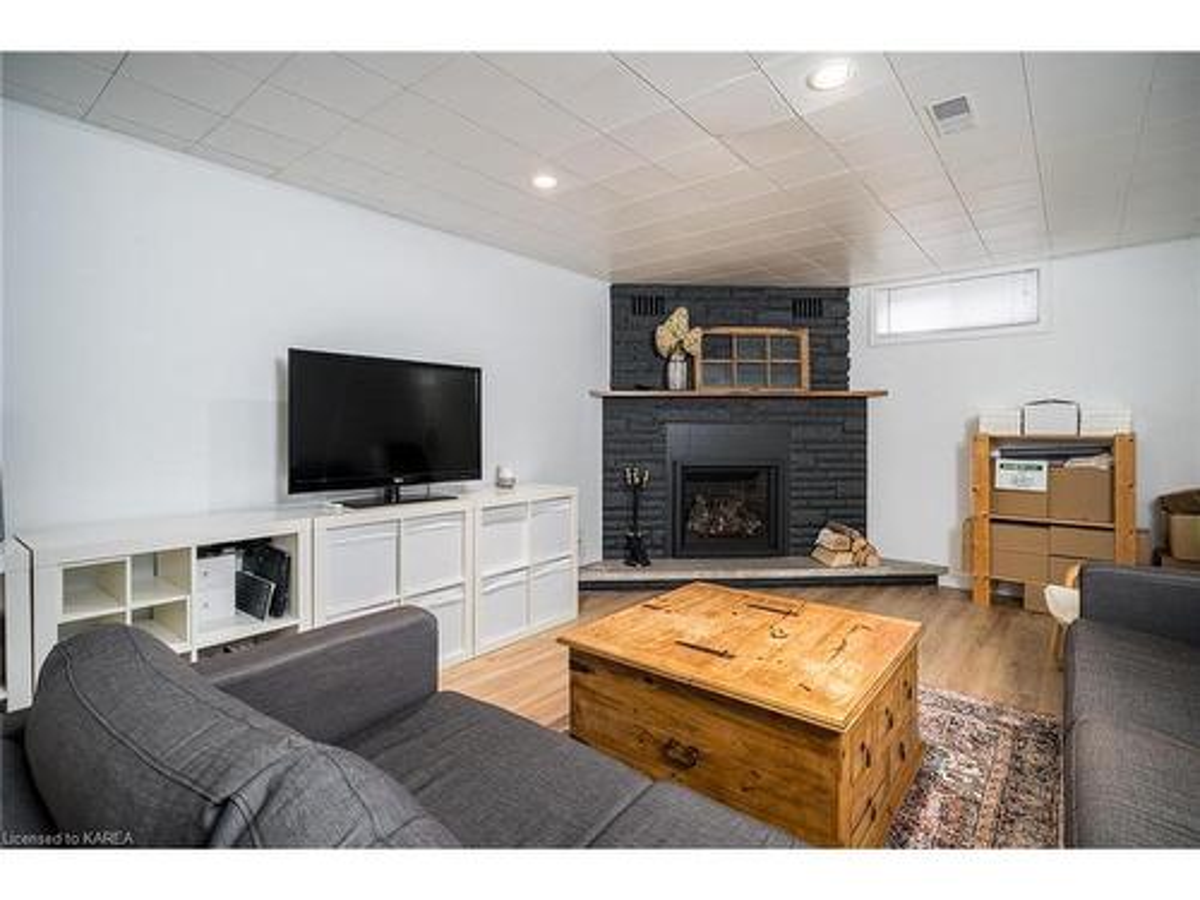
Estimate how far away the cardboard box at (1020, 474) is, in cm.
360.2
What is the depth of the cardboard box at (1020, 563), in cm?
361.5
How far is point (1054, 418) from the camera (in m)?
3.548
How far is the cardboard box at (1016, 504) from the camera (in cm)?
361.5
